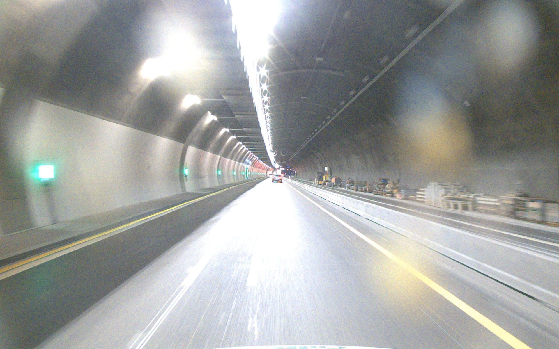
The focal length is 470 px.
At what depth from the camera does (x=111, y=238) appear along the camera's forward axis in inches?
420

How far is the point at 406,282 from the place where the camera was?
6.83 m

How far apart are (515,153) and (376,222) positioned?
940 centimetres

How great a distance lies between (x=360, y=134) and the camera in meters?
48.1

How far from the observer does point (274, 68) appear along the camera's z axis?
28903mm

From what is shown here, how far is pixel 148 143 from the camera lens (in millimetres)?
21634

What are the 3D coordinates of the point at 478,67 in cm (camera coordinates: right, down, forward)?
(812, -416, 1964)

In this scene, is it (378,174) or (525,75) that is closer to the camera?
(525,75)

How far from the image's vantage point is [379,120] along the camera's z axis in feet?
126

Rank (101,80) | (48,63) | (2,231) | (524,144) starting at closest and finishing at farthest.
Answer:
(2,231) < (48,63) < (101,80) < (524,144)

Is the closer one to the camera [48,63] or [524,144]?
[48,63]

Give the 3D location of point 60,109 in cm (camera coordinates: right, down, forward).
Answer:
(-596, -158, 1251)

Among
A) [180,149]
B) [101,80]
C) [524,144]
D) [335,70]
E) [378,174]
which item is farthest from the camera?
[378,174]

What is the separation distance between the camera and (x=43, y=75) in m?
10.9

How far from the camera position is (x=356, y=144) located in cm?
5305

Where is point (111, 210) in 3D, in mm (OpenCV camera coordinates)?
(-6096, 1316, 16564)

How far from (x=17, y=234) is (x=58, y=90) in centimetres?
376

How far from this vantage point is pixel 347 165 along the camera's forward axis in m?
68.3

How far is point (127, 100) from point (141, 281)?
1140cm

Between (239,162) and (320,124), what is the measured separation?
2224 cm

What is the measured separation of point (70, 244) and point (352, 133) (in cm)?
4343

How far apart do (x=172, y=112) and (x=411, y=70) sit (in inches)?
493

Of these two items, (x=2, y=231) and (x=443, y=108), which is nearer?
(x=2, y=231)
